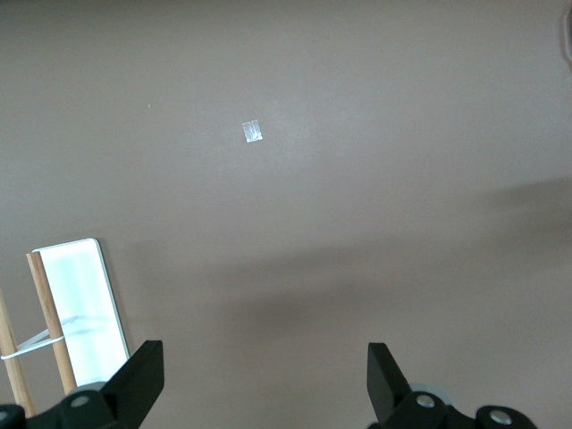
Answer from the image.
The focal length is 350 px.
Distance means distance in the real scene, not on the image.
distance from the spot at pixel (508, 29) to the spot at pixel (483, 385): 56 cm
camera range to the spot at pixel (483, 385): 57 cm
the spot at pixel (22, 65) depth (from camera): 52 cm
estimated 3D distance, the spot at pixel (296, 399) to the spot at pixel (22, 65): 68 cm
